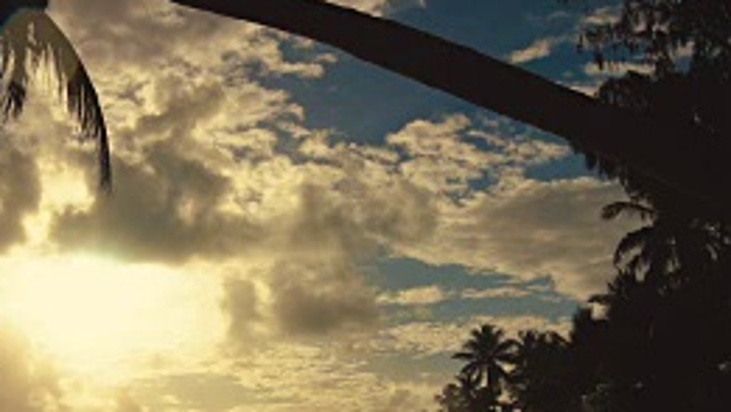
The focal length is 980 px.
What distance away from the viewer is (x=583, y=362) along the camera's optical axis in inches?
1627

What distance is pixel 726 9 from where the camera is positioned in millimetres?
12440

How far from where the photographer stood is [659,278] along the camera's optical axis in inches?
928

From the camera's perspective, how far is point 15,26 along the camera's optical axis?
740 centimetres

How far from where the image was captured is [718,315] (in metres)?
17.6

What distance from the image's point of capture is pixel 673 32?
15.5m

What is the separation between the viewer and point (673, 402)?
20195mm

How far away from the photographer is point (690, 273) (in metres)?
18.8

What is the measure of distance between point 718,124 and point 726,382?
905 cm

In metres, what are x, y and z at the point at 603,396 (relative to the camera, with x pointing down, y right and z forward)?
(4.40, 5.46, 22.60)

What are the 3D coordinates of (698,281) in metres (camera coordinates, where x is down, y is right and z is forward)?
(1.39, 6.02, 17.94)

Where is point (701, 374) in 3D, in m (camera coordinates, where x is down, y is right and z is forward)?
(3.35, 6.64, 19.53)

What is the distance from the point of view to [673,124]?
4.03 metres

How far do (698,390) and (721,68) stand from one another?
7.86m
